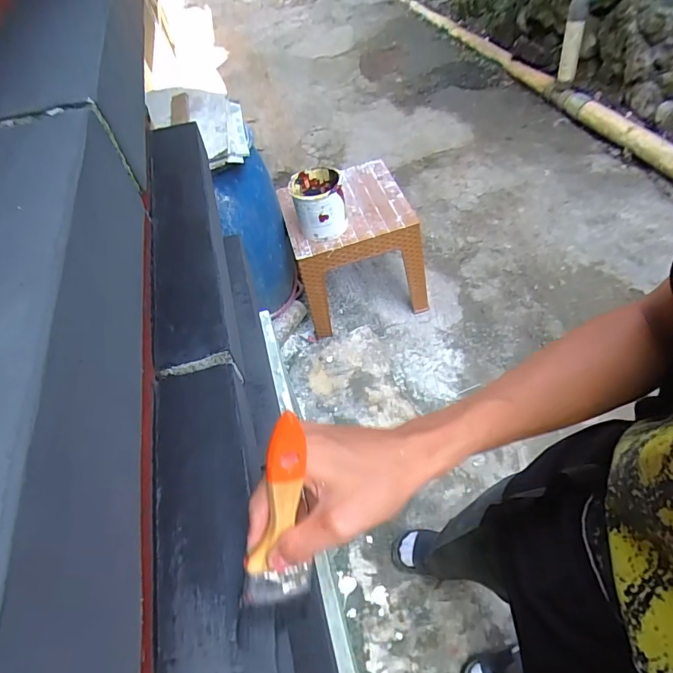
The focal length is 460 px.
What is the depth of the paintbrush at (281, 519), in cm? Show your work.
Edge pixels: (287, 410), (273, 605)
Physical size parallel to the image plane: about 13.0 cm
Size in pixels = sqrt((287 - 273)^2 + (605 - 410)^2) = 196 px
Depth = focal length * physical size / size in pixels = 460 * 13.0 / 196 = 30.5 cm
